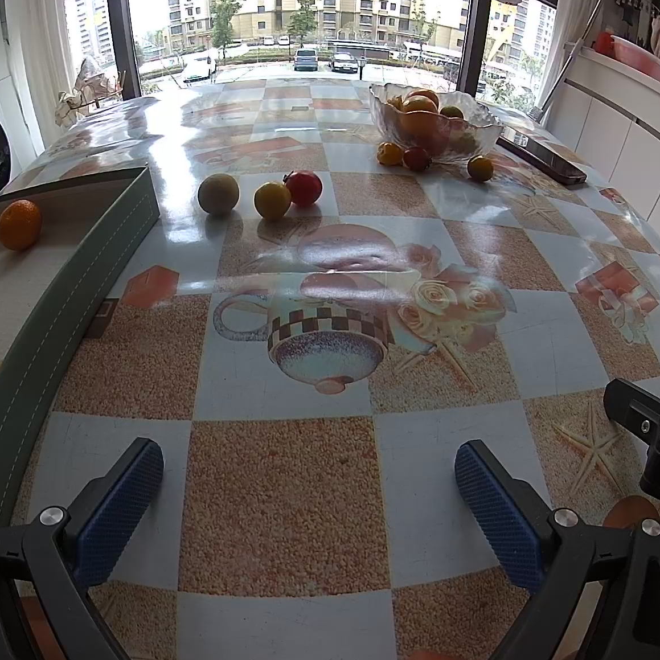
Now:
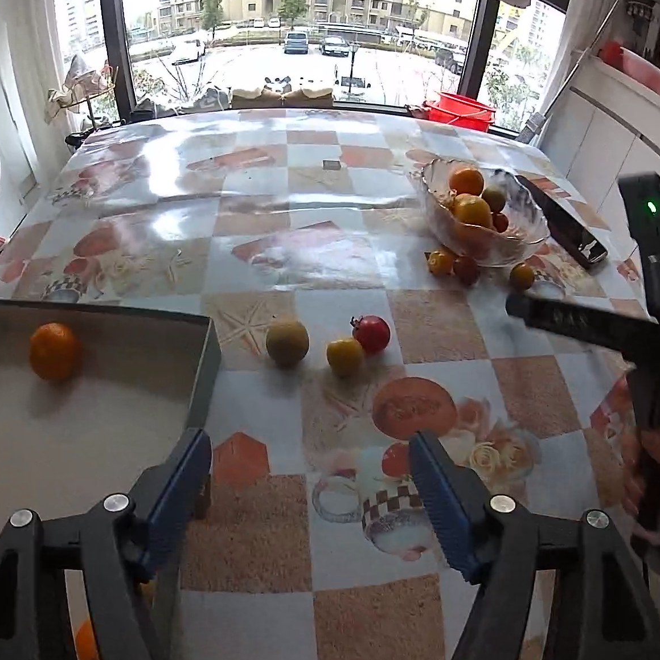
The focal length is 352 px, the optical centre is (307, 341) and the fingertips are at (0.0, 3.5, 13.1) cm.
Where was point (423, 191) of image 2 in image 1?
[375, 104]
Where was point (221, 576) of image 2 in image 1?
[96, 396]
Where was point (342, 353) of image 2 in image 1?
[268, 196]
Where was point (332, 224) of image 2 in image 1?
[290, 138]
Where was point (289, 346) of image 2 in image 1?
[218, 191]
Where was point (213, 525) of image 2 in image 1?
[106, 344]
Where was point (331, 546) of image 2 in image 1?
[225, 367]
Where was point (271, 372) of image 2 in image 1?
[203, 222]
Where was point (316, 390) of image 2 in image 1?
[242, 233]
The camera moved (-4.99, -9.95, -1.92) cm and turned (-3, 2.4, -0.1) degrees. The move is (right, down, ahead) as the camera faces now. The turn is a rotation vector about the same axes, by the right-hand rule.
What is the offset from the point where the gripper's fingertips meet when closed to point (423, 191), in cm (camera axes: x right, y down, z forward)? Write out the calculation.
Same point in image 1: (375, 104)
Lens distortion: too large to triangulate
Estimated depth ≈ 25.9 cm
Right of the camera ≈ 9.6 cm
Down from the camera ≈ -12.3 cm
From the fingertips = (right, down, depth) - fingertips = (9.6, -12.3, 25.9) - (0.0, 3.5, 13.1) = (9.6, -15.8, 12.8) cm
Between the fingers? no
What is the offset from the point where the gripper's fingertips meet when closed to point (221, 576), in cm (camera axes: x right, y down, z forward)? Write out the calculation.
Same point in image 1: (96, 396)
Lens distortion: too large to triangulate
Estimated depth ≈ 14.1 cm
Right of the camera ≈ -4.2 cm
Down from the camera ≈ 11.5 cm
From the fingertips = (right, down, depth) - fingertips = (-4.2, 11.5, 14.1) - (0.0, 3.5, 13.1) = (-4.2, 8.0, 1.0) cm
Between the fingers? no
